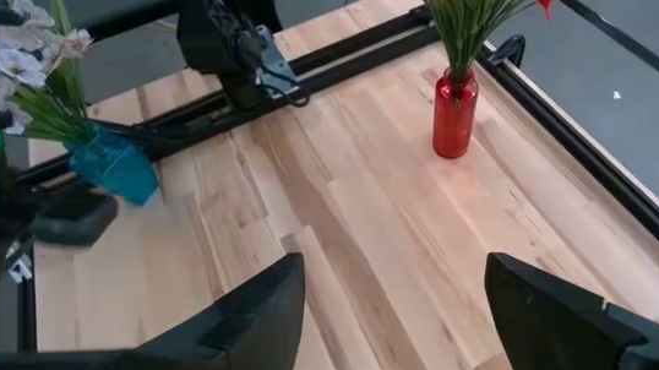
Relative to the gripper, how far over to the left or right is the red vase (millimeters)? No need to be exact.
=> 94 mm right.
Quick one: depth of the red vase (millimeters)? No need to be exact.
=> ~474 mm.
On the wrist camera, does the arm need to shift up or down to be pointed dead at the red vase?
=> Up.
